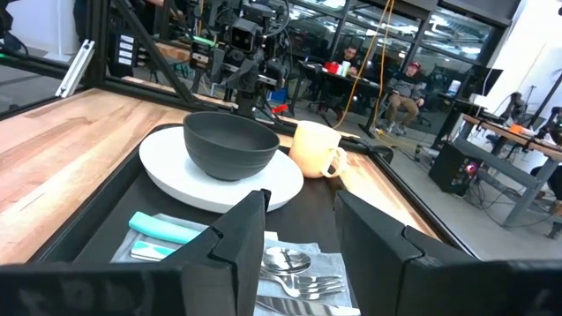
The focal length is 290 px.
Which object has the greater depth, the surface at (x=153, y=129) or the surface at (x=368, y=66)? the surface at (x=368, y=66)
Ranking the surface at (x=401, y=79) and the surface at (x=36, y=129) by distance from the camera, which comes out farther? the surface at (x=401, y=79)
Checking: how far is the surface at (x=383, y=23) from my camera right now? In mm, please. 3808mm
